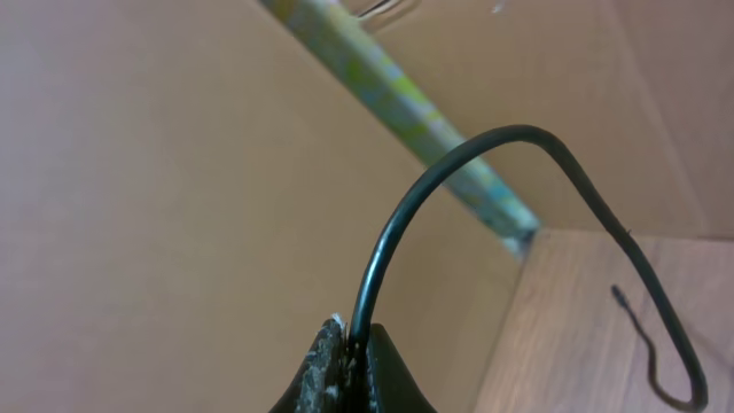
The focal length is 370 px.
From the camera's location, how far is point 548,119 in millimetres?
390

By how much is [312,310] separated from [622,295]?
1.312 ft

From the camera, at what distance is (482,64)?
36.3cm

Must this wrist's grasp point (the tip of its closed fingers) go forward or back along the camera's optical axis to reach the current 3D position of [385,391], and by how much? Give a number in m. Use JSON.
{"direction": "back", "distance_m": 0.035}

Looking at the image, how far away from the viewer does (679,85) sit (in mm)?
289

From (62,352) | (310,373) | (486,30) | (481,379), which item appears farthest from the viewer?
(481,379)

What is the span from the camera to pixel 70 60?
10.50 inches

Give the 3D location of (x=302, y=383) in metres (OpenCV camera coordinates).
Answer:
(-0.010, 0.030, 0.062)

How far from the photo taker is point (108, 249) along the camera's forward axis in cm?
27.9

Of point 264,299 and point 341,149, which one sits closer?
point 264,299

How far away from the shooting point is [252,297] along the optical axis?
0.35 m

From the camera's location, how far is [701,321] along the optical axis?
1.347ft

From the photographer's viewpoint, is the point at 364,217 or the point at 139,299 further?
the point at 364,217

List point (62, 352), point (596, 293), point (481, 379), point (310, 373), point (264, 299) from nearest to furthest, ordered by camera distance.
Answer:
1. point (310, 373)
2. point (62, 352)
3. point (264, 299)
4. point (596, 293)
5. point (481, 379)

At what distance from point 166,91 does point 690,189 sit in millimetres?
518

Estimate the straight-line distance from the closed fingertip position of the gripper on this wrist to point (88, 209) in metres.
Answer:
0.27

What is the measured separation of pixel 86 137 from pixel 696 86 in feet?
1.51

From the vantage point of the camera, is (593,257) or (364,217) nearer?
(364,217)

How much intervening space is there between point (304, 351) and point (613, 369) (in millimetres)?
370

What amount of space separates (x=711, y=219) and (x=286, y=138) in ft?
1.58

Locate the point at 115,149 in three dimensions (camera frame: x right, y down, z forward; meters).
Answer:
(-0.189, -0.042, 0.280)

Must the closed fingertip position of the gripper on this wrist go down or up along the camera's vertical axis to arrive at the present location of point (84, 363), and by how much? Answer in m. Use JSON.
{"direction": "down", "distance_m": 0.083}

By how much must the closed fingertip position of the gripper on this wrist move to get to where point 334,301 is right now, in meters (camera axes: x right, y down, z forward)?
(-0.031, 0.069, 0.305)

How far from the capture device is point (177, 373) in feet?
1.02

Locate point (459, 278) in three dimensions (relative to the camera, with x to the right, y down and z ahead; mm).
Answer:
(134, 103, 521)

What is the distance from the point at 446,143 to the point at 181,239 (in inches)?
13.36

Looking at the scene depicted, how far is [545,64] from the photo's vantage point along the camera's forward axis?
329mm
